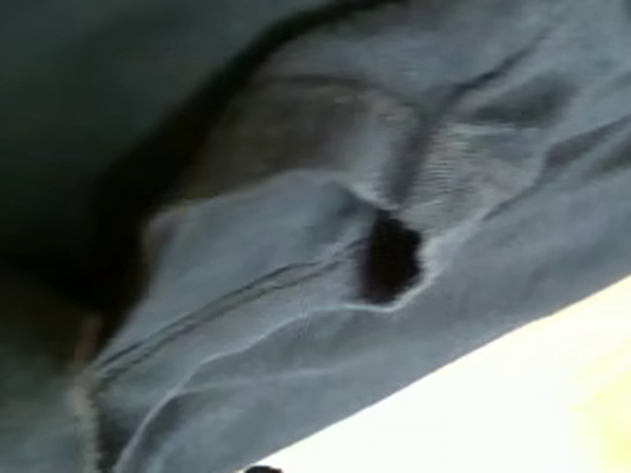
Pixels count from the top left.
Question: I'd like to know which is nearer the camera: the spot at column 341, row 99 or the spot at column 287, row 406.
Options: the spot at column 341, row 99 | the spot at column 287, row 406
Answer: the spot at column 341, row 99

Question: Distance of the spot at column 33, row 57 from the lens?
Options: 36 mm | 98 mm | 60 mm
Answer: 98 mm

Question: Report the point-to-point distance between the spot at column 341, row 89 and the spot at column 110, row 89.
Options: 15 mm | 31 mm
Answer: 31 mm

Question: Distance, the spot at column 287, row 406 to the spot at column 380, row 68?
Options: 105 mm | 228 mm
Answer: 105 mm

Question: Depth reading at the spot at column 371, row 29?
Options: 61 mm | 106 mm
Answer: 106 mm

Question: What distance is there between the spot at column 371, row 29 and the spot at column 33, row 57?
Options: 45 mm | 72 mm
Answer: 45 mm

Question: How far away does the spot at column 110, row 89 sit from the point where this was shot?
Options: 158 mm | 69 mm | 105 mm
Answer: 105 mm

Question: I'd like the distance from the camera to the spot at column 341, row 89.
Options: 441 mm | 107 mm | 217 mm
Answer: 107 mm

